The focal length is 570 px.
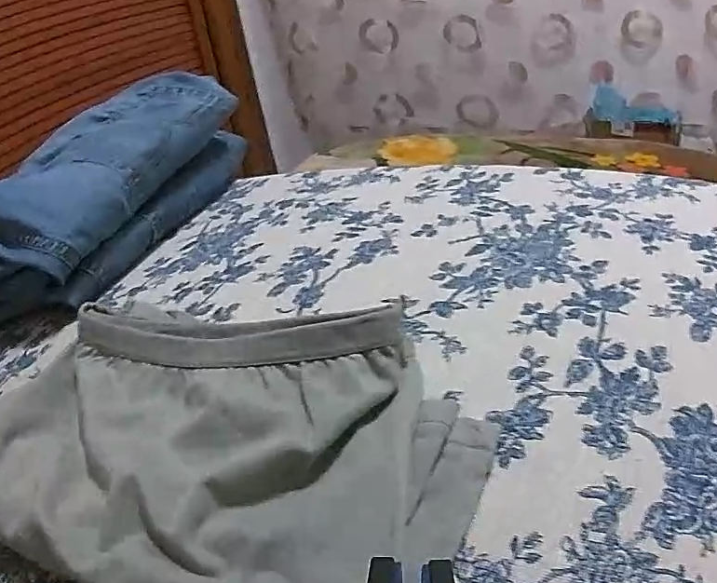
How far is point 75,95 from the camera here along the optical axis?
0.977 metres

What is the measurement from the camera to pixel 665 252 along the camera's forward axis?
0.324 metres

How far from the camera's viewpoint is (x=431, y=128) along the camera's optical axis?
2.291m

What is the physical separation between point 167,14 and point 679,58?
163.0cm

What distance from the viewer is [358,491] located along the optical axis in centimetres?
19.4

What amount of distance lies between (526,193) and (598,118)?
176.7 centimetres

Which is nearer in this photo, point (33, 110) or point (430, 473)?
point (430, 473)

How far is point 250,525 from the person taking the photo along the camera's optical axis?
0.606 ft

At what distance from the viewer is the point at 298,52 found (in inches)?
91.61

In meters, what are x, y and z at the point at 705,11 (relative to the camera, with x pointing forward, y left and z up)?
(1.673, -1.133, 1.063)

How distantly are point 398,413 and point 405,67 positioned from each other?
86.28 inches

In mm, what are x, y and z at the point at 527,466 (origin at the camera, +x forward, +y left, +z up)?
(207, -62, -63)

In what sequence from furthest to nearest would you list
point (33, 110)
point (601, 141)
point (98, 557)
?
point (601, 141)
point (33, 110)
point (98, 557)

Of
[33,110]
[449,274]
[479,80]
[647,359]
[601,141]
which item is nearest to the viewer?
[647,359]

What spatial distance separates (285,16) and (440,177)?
2097 millimetres

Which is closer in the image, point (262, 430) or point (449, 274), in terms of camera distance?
point (262, 430)

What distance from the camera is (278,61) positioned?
237.9 centimetres

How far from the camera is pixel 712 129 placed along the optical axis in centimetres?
184.0

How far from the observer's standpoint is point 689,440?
20.0 centimetres

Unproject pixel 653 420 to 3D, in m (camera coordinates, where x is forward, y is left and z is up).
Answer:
(0.213, -0.116, -0.046)

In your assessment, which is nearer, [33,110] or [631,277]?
[631,277]

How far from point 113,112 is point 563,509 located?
20.70 inches

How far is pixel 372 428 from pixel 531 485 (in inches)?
2.43
